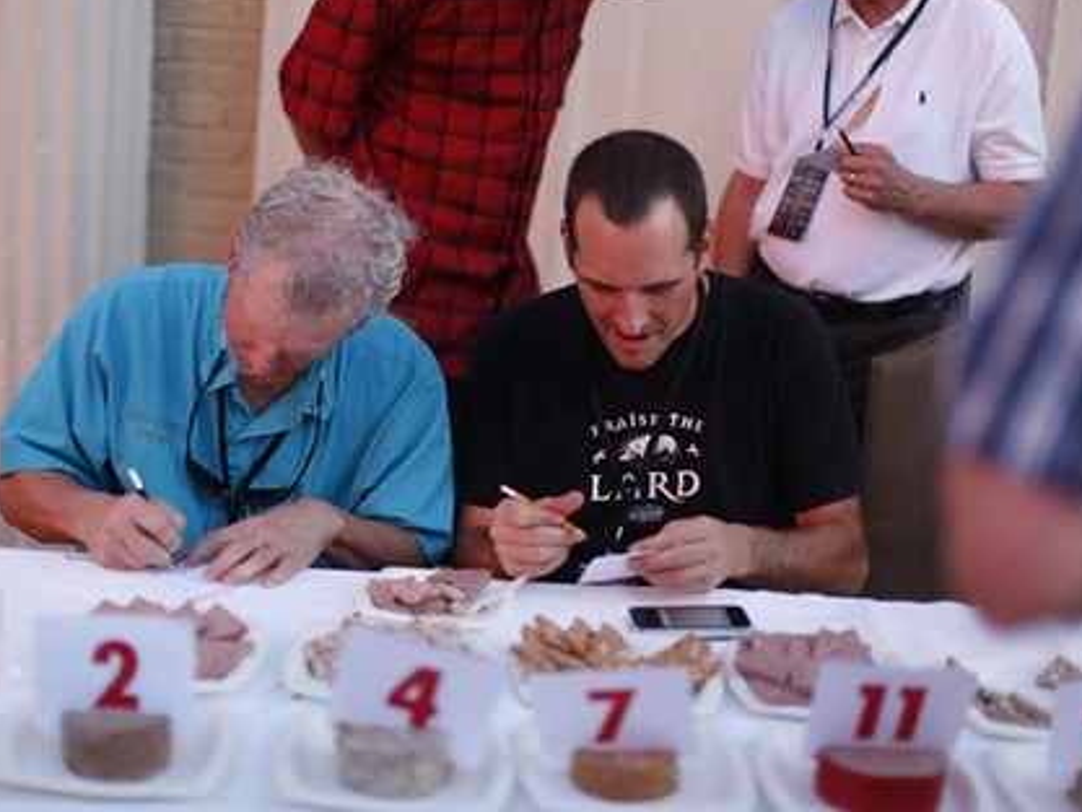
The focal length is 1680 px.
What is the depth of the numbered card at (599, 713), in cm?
173.7
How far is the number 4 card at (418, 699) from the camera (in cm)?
173.0
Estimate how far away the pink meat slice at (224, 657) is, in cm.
202.1
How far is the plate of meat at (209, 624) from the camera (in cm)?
207.4
